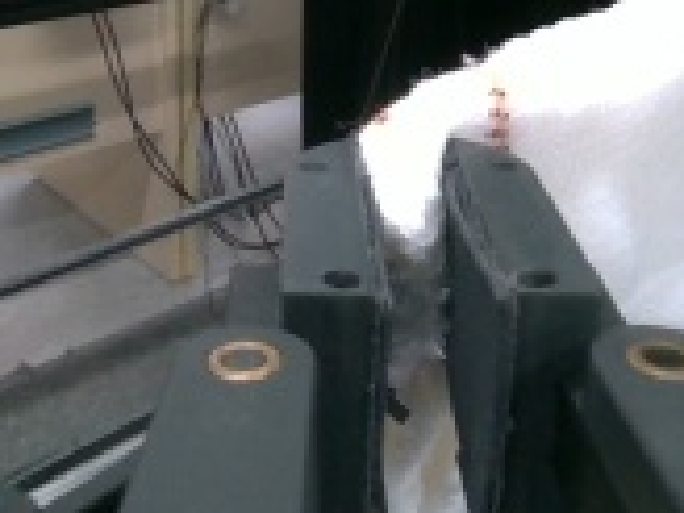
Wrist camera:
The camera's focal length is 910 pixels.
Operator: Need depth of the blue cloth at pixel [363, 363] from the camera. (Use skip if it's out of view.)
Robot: skip
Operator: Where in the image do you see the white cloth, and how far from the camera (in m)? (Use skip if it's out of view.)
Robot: [594, 168], 0.13 meters
